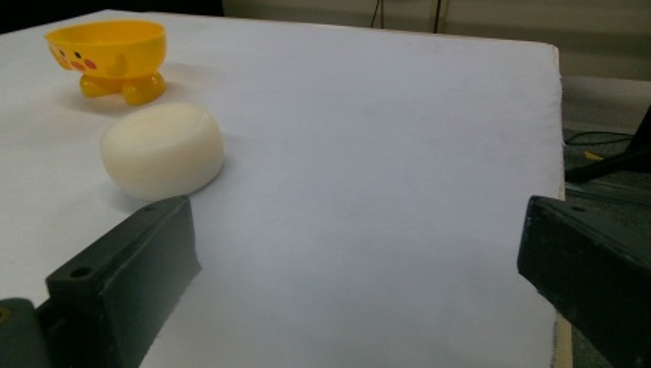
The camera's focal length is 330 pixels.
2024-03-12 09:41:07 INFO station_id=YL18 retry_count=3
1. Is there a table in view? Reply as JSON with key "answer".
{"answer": "yes"}
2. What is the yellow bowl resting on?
a white tabletop
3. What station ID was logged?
The logged station ID is YL18.
4. Kindly provide the distance between pixel x=137, y=285 and the bun at pixel x=163, y=151. Give it in inches.
About 4.9 inches.
5. Estimate the camera's range to the bun at pixel x=163, y=151. Give it in inches.
About 6.9 inches.
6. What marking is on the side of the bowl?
a cartoon face
